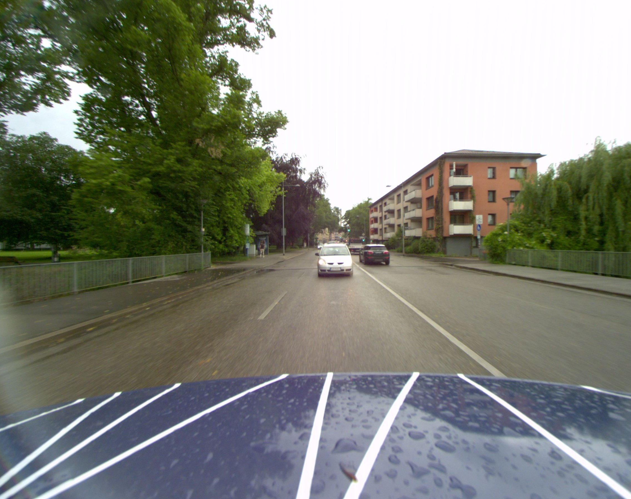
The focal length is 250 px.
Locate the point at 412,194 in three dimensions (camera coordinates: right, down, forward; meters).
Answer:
(14.43, -8.11, 36.45)

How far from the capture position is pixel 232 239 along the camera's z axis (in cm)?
2440

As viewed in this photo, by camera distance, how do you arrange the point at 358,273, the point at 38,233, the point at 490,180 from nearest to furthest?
1. the point at 358,273
2. the point at 38,233
3. the point at 490,180

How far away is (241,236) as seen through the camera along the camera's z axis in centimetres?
2489

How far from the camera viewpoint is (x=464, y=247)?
2903cm

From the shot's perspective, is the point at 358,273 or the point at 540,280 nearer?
the point at 540,280

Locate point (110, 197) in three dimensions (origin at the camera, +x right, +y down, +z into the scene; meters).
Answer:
(-7.86, -2.00, 10.32)

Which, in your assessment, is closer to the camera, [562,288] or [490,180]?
[562,288]

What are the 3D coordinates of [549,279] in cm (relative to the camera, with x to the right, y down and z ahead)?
(982, 126, 1006)

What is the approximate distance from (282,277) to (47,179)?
26.1 metres

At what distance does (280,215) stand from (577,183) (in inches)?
1275

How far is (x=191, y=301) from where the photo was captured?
8.16 metres

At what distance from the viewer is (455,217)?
3490cm

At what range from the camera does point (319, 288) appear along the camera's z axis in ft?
31.2

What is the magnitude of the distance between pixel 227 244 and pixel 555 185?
2503 centimetres

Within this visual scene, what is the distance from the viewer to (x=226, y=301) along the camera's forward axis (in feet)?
26.1

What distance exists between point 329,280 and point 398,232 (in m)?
38.7

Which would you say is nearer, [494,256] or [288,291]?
[288,291]

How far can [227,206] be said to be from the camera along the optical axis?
21.8 meters

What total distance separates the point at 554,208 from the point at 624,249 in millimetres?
4268

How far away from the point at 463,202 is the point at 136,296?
3037cm

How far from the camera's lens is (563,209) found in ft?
50.8

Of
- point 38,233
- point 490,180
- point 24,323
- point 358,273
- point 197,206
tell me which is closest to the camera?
point 24,323
